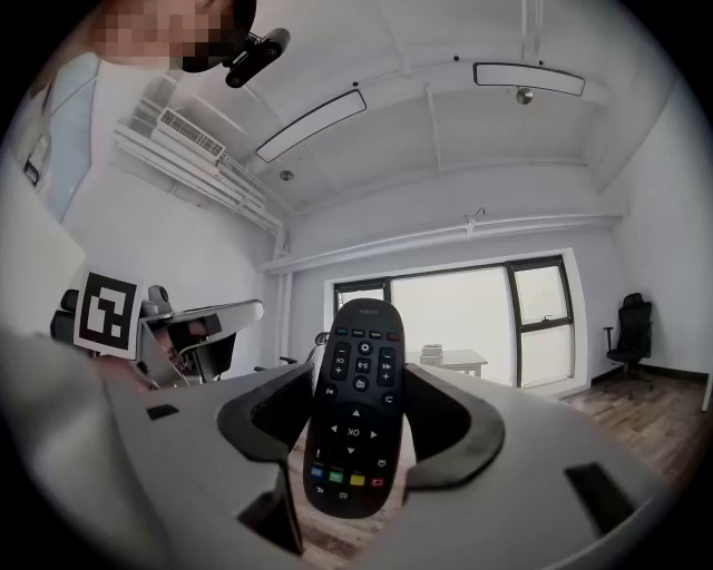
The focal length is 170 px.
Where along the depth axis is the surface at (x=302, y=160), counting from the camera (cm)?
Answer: 200.9 cm
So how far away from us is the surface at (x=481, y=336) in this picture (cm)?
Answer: 181.4 cm
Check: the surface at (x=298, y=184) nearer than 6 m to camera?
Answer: yep
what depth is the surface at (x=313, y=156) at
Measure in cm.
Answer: 195.7 cm
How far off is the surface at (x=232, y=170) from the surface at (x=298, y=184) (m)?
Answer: 1.020 m
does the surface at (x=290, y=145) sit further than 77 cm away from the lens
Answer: yep
